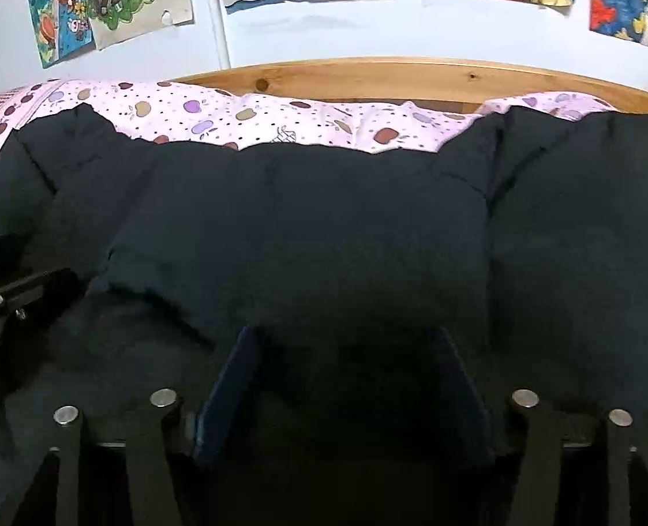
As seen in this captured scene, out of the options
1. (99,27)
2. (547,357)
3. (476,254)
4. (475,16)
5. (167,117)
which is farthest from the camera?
(99,27)

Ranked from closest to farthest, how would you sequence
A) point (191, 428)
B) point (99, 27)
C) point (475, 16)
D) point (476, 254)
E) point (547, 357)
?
1. point (191, 428)
2. point (547, 357)
3. point (476, 254)
4. point (475, 16)
5. point (99, 27)

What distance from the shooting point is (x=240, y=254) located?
128mm

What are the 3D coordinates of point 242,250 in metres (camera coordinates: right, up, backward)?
(-0.030, 0.005, -0.129)

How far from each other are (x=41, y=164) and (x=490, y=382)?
0.959ft

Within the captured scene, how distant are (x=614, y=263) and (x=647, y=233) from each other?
0.068ft

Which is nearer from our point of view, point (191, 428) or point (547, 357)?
point (191, 428)

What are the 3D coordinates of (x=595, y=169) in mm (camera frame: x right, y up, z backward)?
(116, 38, -116)

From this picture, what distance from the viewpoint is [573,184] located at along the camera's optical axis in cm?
12.0

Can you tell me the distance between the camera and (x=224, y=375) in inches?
3.42

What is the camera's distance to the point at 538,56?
0.360 meters

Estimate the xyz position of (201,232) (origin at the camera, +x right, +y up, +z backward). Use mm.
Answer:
(-48, 11, -132)

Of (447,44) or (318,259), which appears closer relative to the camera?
(318,259)

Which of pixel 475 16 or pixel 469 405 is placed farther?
pixel 475 16

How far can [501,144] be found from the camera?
0.153 meters

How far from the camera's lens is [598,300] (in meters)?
0.092

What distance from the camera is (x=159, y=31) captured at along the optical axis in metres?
0.467

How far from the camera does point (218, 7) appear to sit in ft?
1.392

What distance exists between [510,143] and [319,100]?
1.112ft

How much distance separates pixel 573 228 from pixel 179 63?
24.23 inches

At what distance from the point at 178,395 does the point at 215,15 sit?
56.1 cm

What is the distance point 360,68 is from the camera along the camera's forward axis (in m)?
0.397
